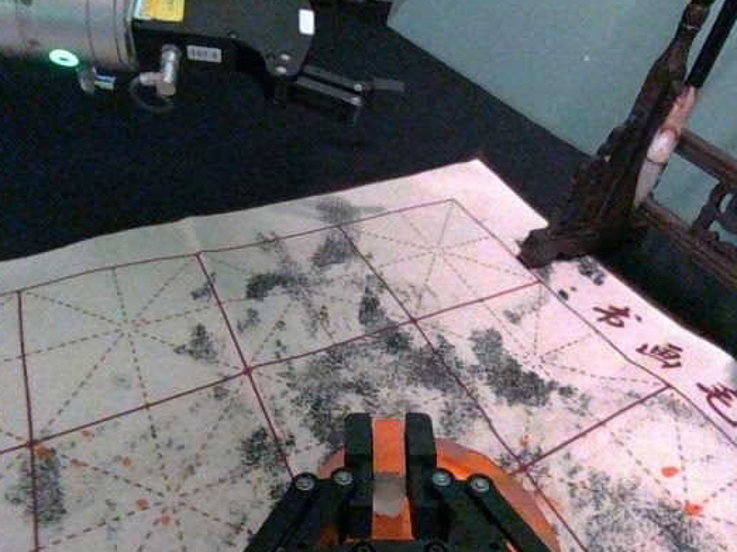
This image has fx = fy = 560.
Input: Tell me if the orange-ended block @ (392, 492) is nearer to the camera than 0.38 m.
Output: Yes
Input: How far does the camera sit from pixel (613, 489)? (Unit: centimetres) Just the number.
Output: 25.3
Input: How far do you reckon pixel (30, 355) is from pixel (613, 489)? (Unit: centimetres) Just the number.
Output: 28.5
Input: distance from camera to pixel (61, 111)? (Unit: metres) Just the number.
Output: 0.466
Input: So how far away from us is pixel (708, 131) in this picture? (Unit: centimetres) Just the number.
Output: 40.4
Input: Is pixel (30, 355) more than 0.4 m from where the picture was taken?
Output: No
